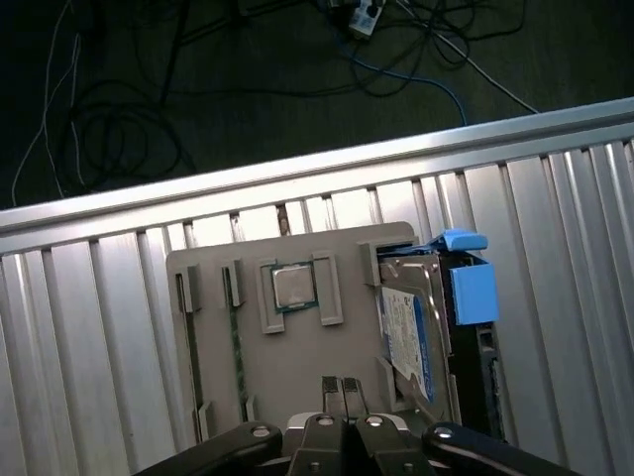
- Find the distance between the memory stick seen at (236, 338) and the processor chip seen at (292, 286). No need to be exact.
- 6 centimetres.
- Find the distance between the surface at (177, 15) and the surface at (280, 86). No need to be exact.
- 38 centimetres.
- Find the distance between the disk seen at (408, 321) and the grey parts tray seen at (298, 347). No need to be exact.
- 12 centimetres.
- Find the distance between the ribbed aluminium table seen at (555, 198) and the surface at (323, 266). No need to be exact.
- 22 centimetres.
